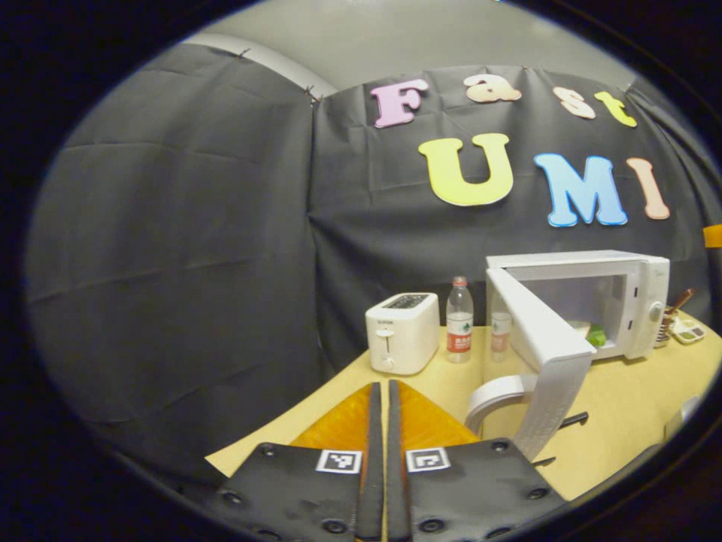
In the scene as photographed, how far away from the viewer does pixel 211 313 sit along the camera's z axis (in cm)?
61.9

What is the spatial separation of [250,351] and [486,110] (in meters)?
1.383

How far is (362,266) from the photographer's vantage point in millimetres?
915

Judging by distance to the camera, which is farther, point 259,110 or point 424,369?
point 259,110

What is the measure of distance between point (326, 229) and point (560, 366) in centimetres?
94.4

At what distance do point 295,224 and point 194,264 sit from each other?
1.469ft

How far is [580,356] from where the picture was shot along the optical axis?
72mm

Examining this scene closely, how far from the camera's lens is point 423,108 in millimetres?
823

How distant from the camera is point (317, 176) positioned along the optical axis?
0.984 metres

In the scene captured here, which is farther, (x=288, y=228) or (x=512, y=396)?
(x=288, y=228)

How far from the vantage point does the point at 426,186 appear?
797mm

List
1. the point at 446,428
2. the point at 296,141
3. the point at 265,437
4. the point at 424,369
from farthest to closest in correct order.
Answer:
the point at 296,141
the point at 424,369
the point at 265,437
the point at 446,428

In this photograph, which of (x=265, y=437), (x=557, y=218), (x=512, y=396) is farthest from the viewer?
(x=557, y=218)

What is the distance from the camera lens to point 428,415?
0.285 ft

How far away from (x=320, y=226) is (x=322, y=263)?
0.575 feet

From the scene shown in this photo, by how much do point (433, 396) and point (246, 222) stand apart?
2.589 feet

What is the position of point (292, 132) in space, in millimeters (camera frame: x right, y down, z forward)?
(-331, -716, 905)

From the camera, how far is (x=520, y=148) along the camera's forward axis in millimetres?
640

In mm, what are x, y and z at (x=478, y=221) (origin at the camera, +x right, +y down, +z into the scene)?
(397, -194, 733)

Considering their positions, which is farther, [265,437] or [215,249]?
[215,249]

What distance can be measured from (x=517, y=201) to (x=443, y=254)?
34.6 centimetres

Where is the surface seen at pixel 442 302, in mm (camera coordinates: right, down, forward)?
(285, 127, 800)

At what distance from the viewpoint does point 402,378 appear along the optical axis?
501 mm
